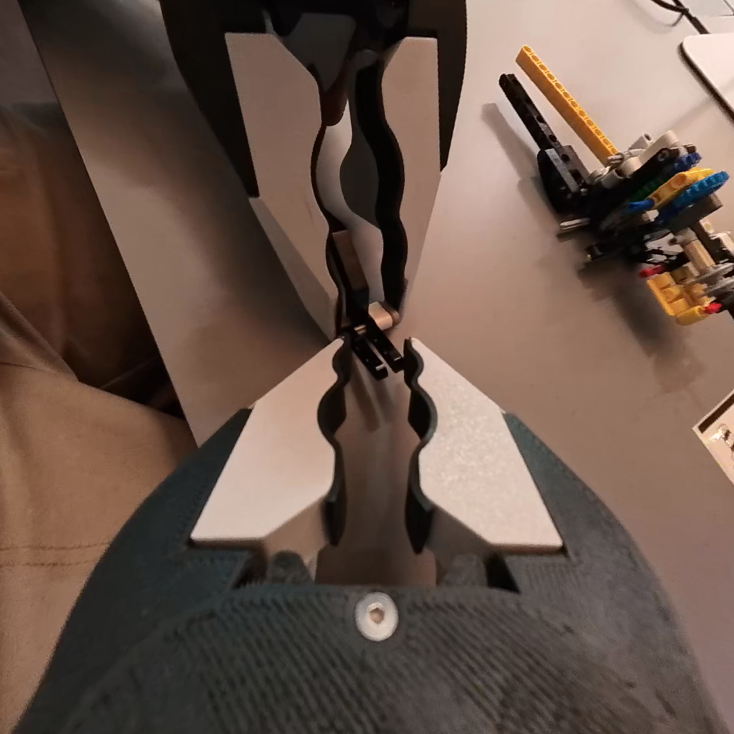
Seen from the camera, the colourful lego assembly near (655, 205) lies at a depth of 189 millimetres.
Seen from the camera, the smooth grey worktop near (504, 360) lies at a depth of 181 millimetres.
Seen from the camera, the surface at (34, 606) lies at a depth of 139 millimetres.
Seen from the camera, the surface at (200, 353) lies at a depth of 148 millimetres.
Seen from the camera, the surface at (9, 552) lies at a depth of 141 millimetres.
Seen from the camera, the surface at (284, 577) lies at a depth of 57 millimetres.
Measured point to point, the colourful lego assembly near (655, 205) and the smooth grey worktop near (504, 360) are 121 millimetres apart.
